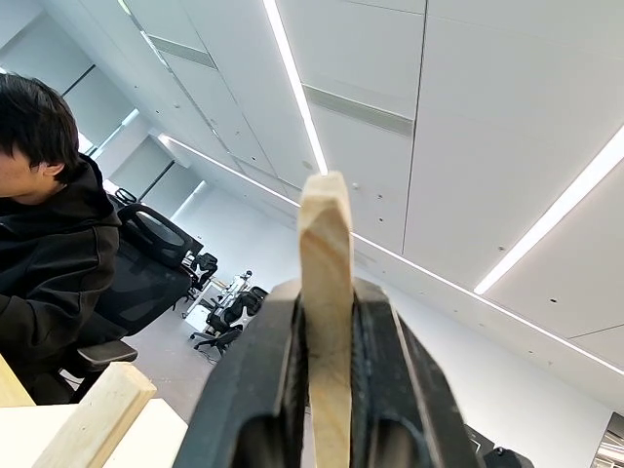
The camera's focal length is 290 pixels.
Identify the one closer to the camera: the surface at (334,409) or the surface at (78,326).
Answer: The surface at (334,409) is the nearer one.
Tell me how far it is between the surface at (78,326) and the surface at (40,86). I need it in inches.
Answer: Roughly 22.6 inches in a straight line.
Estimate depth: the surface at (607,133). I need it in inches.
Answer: Approximately 57.3 inches.
